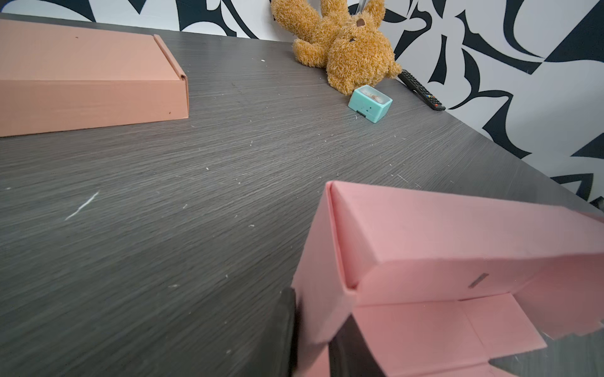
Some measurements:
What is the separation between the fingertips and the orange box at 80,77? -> 23.3 cm
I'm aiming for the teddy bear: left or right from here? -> right
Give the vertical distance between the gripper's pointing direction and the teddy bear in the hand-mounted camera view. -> up 12.6 cm
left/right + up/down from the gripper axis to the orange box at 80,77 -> left 18.0 cm; up 8.0 cm
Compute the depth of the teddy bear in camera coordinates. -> 40.3 cm
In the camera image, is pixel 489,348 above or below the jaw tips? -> below
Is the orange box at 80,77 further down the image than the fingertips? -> no
